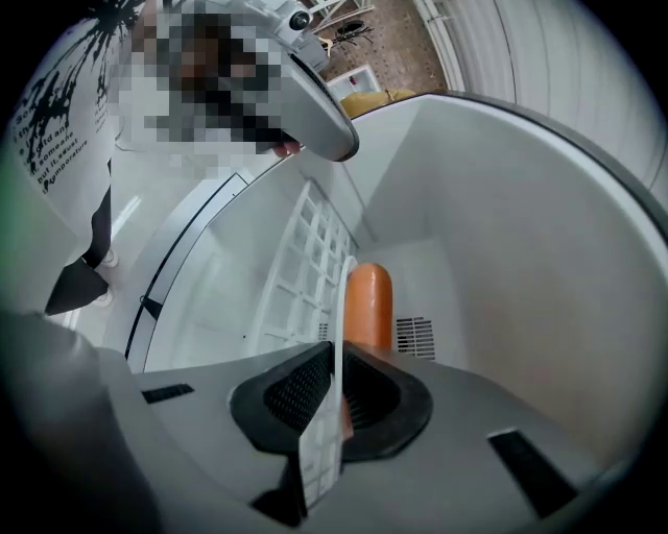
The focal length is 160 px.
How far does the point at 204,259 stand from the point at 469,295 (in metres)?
0.451

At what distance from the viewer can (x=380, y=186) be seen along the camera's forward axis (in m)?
0.179

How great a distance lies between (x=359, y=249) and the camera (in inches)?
11.15

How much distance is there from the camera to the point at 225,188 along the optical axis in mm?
374

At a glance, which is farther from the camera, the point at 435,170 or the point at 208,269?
the point at 208,269

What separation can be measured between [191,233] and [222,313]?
196mm

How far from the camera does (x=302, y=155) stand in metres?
0.161

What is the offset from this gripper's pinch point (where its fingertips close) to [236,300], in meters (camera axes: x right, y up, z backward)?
(-0.208, -0.026, -0.204)

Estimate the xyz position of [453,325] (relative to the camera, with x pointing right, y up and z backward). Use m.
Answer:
(0.154, -0.080, -0.170)

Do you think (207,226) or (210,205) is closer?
(207,226)

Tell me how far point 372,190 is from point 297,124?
0.130 meters

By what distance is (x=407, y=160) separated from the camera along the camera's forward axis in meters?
0.146

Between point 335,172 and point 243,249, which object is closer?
point 335,172

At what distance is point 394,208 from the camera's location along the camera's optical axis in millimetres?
202

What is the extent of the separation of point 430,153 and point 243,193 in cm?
25.1

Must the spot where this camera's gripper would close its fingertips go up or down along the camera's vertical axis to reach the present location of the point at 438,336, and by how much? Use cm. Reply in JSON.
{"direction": "down", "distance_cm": 4.0}

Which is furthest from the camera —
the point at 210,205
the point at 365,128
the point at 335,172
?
the point at 210,205

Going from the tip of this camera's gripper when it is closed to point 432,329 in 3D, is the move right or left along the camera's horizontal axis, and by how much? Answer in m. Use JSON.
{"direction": "right", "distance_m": 0.136}

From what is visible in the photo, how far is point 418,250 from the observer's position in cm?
23.7

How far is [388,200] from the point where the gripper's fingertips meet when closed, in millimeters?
181

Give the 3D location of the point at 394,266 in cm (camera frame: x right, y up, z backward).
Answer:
(9.6, -0.3, -24.8)

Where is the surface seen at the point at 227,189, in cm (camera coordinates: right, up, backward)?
(-30.8, 21.6, -37.7)

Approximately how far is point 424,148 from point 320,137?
0.392 ft

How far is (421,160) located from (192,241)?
439 mm

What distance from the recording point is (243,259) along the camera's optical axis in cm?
32.7

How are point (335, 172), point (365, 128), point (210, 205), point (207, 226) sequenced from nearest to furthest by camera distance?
point (365, 128) → point (335, 172) → point (207, 226) → point (210, 205)

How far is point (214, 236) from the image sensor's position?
0.281 meters
